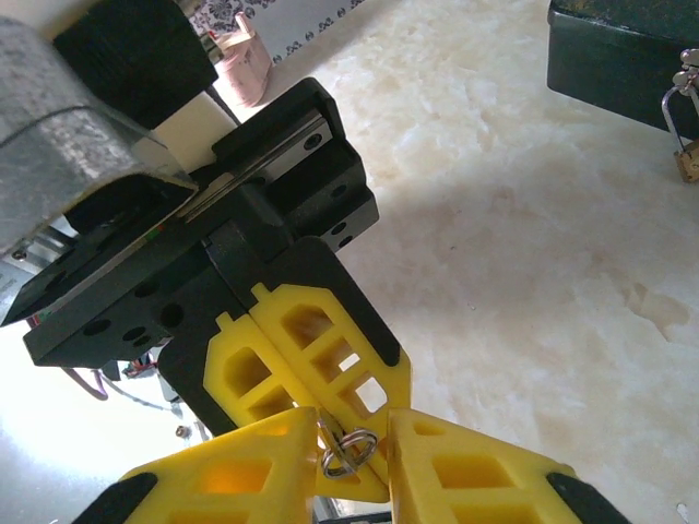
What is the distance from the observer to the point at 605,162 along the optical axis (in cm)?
36.4

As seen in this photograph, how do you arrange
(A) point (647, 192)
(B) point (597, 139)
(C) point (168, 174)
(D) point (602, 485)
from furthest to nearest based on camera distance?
(B) point (597, 139) → (A) point (647, 192) → (D) point (602, 485) → (C) point (168, 174)

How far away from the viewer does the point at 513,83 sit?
1.419 ft

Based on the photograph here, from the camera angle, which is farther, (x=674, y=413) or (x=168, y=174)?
(x=674, y=413)

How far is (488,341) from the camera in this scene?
13.23 inches

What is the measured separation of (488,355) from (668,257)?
0.497 feet

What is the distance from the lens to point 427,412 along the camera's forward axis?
329 millimetres

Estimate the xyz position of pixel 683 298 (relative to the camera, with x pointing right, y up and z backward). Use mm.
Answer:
(237, -23, -302)

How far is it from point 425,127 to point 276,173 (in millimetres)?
357

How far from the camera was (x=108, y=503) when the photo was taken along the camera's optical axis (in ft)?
0.19

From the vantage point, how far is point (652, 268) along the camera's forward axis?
317mm

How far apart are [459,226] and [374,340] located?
0.978 feet

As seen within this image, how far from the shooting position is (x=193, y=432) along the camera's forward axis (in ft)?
1.26

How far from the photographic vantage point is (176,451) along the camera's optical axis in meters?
0.39

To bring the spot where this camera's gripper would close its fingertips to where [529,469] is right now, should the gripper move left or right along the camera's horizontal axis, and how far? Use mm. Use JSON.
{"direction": "right", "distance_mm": 27}

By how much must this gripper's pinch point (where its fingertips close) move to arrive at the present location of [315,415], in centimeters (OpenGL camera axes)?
(-0.8, 0.5, 0.7)

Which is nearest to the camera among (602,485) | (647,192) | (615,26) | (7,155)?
(7,155)

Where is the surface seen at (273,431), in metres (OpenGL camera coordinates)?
(-0.014, -0.031, -0.079)

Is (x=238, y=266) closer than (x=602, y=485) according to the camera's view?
Yes

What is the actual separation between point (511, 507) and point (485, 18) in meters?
0.55

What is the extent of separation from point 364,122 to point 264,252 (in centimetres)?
40.7

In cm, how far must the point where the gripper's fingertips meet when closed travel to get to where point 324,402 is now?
1.6

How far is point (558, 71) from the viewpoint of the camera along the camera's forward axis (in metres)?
0.39

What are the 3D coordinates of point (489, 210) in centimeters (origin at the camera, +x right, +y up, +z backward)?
(12.5, 5.0, -38.3)

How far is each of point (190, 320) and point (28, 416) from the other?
1.637ft

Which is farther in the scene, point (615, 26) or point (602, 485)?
point (615, 26)

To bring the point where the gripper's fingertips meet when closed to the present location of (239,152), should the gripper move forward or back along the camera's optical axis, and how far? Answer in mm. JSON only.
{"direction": "forward", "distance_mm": 28}
